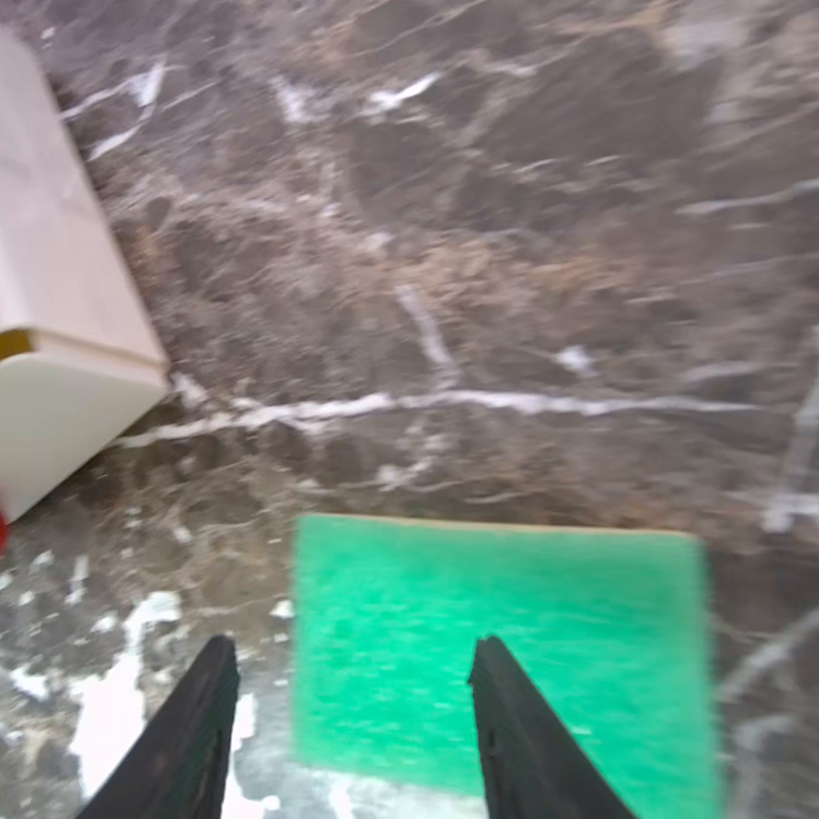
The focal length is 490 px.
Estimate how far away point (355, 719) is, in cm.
16.7
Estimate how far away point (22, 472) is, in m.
0.200
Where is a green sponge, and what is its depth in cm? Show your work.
Location: (594, 599)
Edge pixels: (296, 657), (709, 678)
Span in pixels = sqrt((709 - 296)**2 + (678 - 657)**2) = 414 px
Actual span ~ 12.7 cm
Distance from the camera = focal length * actual span / span in pixels = 490 * 12.7 / 414 = 15.0 cm
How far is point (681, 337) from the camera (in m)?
0.147
